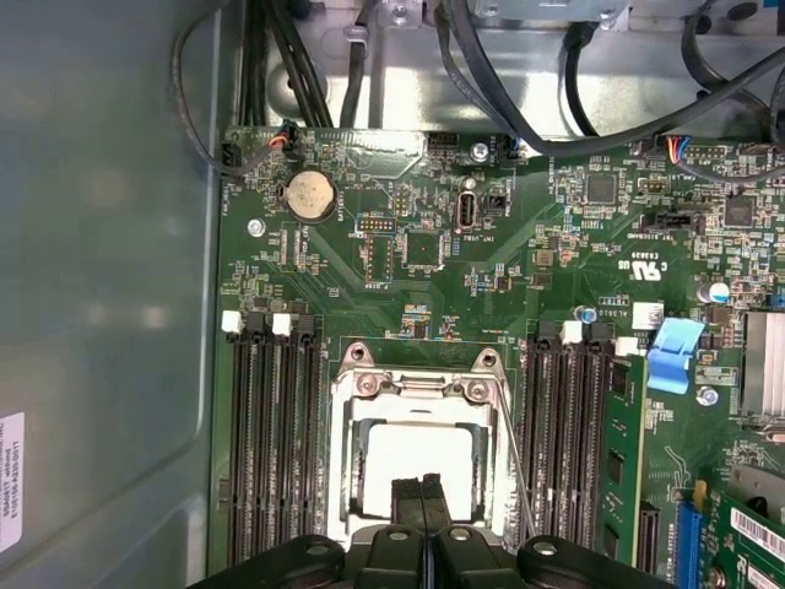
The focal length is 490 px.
[request] gripper aperture needed for the blue connector at (x=671, y=352)? I need it in cm. Reply in plain English.
[reply] For the blue connector at (x=671, y=352), the width is 1.6 centimetres.
[request] Figure out the length of the blue connector at (x=671, y=352). I need it in cm. Reply in plain English.
[reply] The maximum extent of the blue connector at (x=671, y=352) is roughly 3.0 centimetres.
